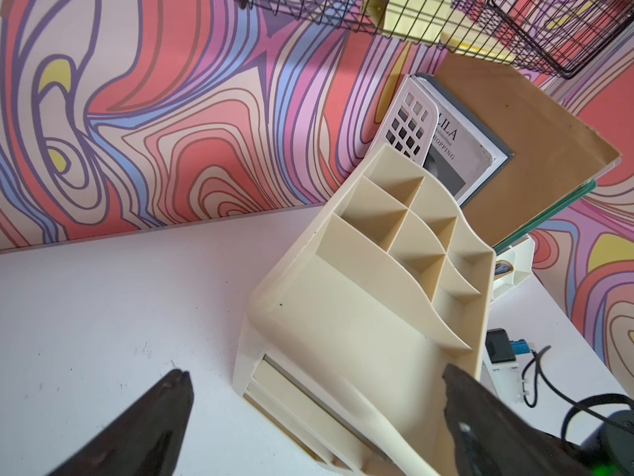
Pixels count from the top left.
Operator: Which is closer to the camera if you compare pixel <361, 305> and pixel <481, 267>? Answer in JSON.
Robot: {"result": "pixel <361, 305>"}
Operator: Pixel <166, 453> closer than pixel <163, 168>? Answer in JSON.
Robot: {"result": true}
Operator: Work out how far pixel <88, 360> is from the camera's viewpoint. (Unit: centimetres) A rough figure will do. Answer in JSON.
Robot: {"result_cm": 33}
Operator: Check whether the distance from the camera to pixel <352, 61> exceeds 20 cm. Answer in JSON.
Robot: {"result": true}
Operator: Please report the distance between the lens and pixel <276, 152>. (Unit: centimetres) A rough figure will do. Answer in JSON.
Robot: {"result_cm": 45}
Operator: Based on this photo, what's the distance between pixel <88, 360> and pixel <481, 267>? (Unit: centimetres) A rough figure will do. Answer in JSON.
Robot: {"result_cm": 47}
